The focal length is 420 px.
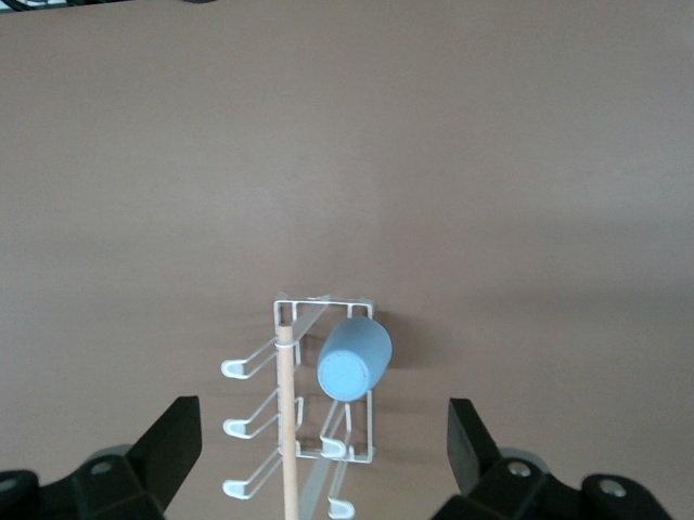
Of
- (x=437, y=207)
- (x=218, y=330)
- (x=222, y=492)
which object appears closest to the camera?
(x=437, y=207)

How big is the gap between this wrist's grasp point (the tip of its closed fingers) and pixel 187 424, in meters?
0.052

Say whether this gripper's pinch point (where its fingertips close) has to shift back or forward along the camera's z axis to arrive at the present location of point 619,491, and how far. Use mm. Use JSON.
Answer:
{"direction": "back", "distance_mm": 70}

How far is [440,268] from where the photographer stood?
543 mm

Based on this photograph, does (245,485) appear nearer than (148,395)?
Yes

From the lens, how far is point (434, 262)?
0.543 meters

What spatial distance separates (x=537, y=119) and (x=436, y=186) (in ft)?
0.463

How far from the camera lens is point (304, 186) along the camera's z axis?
0.557 metres

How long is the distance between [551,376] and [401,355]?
0.634 feet

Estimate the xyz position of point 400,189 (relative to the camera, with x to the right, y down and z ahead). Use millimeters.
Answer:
(64, -97, 537)

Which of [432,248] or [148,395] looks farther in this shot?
[148,395]

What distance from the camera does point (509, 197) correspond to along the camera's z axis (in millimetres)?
517

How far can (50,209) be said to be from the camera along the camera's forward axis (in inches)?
24.53

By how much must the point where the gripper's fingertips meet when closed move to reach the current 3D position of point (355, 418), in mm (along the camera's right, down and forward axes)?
(17, 155, 426)

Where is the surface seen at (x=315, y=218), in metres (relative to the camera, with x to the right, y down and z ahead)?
(-0.047, -0.062, 0.561)

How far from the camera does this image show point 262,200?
0.569m

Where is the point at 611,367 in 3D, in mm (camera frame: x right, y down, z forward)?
(329, 130, 525)

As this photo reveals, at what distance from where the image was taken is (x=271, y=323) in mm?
592

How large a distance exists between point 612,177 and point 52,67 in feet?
2.497

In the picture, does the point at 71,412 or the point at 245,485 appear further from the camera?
the point at 71,412

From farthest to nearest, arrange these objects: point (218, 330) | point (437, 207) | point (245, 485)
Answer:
point (218, 330) > point (437, 207) > point (245, 485)

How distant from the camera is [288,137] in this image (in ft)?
1.808

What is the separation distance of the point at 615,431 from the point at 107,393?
73.0 centimetres

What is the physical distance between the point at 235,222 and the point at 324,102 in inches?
7.87

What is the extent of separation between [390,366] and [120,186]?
18.13 inches

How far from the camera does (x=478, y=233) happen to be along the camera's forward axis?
0.529m

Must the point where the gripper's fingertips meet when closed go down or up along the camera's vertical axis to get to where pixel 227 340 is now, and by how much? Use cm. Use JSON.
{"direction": "down", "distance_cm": 4.8}
